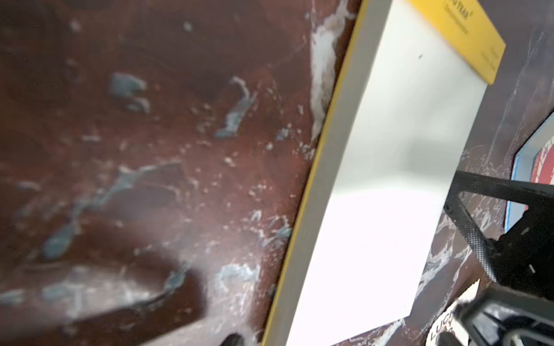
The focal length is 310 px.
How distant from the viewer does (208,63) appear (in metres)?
0.084

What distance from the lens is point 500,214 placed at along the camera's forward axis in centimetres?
26.3

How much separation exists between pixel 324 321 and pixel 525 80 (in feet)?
0.738

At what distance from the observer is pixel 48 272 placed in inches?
3.16

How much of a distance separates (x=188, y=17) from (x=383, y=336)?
0.191m

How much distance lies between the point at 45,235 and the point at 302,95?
0.233 feet

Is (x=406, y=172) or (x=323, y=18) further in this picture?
(x=406, y=172)

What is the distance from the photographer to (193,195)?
0.093 m

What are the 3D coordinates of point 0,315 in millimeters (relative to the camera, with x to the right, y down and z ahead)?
(-56, 28, 78)

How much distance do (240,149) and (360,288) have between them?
0.260 feet

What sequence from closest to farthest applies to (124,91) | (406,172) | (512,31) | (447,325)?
1. (124,91)
2. (406,172)
3. (512,31)
4. (447,325)

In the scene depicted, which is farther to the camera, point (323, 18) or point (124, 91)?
point (323, 18)

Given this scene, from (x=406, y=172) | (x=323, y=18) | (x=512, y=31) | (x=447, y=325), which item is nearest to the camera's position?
(x=323, y=18)

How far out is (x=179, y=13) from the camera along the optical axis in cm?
7.7

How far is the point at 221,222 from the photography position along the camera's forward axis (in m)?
0.100

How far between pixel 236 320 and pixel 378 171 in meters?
0.072

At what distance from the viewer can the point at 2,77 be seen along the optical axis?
0.066 meters

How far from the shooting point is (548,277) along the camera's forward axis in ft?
0.498

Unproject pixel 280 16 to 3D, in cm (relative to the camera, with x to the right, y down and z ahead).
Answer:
(0.2, -4.2, 9.0)

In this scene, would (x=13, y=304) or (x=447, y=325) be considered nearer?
(x=13, y=304)

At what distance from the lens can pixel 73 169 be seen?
0.076 meters

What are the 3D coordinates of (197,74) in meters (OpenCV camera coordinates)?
(-0.018, -0.023, 0.083)

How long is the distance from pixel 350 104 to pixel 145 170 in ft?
0.205
